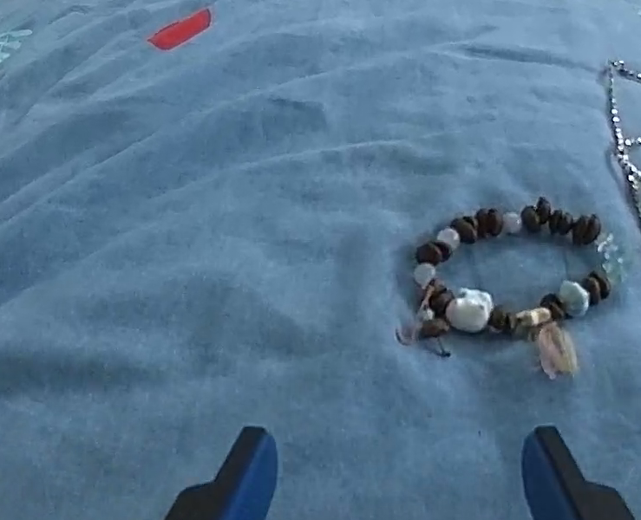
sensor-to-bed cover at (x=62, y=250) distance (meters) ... 0.19
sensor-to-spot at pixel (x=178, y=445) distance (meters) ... 0.14
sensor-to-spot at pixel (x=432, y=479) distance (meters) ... 0.13
